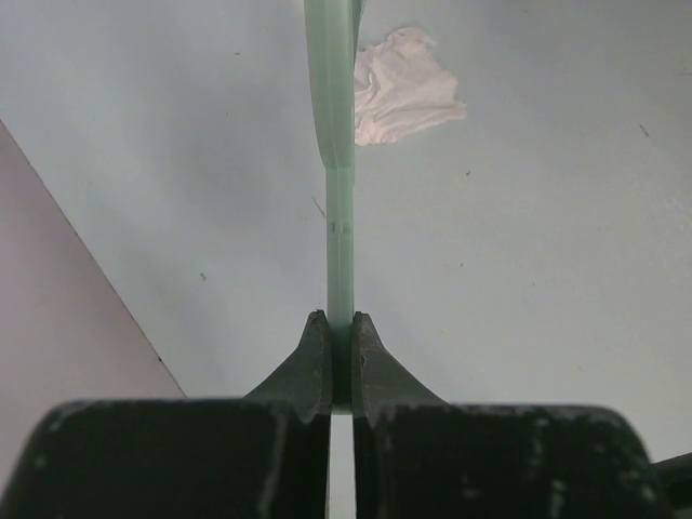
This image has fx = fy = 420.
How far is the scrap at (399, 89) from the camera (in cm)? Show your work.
Physical span: about 7.1 cm
Endpoints: (383, 40), (414, 132)
Span in the image = sqrt((414 - 383)^2 + (132 - 40)^2) = 97 px
Distance from the camera = focal length * physical span / span in the image = 420 * 7.1 / 97 = 30.7 cm
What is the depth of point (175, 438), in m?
0.033
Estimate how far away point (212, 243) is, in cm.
39.4
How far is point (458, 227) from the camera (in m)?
0.331
